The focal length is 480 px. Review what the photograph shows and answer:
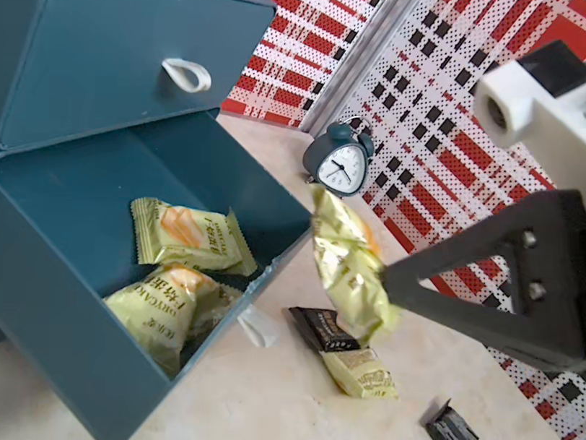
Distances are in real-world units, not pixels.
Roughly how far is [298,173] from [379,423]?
0.377 m

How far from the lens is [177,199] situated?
357mm

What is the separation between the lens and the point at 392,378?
0.470 meters

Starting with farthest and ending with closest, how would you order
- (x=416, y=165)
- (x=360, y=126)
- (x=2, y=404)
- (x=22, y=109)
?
(x=360, y=126) > (x=416, y=165) > (x=2, y=404) > (x=22, y=109)

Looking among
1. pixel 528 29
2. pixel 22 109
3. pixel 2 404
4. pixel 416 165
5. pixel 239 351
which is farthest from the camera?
pixel 416 165

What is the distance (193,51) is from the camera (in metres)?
0.261

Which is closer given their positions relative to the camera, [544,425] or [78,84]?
[78,84]

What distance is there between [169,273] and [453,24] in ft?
2.306

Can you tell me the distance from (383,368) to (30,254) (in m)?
0.350

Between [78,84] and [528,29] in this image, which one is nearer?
[78,84]

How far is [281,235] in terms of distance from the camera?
354mm

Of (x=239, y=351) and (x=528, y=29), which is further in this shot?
(x=528, y=29)

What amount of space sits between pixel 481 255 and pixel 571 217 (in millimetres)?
38

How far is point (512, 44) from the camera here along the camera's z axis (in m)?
0.739

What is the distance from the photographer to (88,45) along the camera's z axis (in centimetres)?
18.6

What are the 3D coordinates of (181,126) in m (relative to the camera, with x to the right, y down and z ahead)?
(-0.085, -0.067, 0.359)

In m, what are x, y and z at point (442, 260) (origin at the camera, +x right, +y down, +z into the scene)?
(0.067, 0.017, 0.227)

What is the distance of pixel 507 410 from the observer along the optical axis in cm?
60.6

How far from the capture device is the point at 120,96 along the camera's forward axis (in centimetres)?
22.9

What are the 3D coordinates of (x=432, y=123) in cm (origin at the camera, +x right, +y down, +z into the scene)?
(22.8, -15.2, 81.5)

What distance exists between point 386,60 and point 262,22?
0.604 m

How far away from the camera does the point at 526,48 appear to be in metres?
0.727

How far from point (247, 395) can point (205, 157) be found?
0.175 m
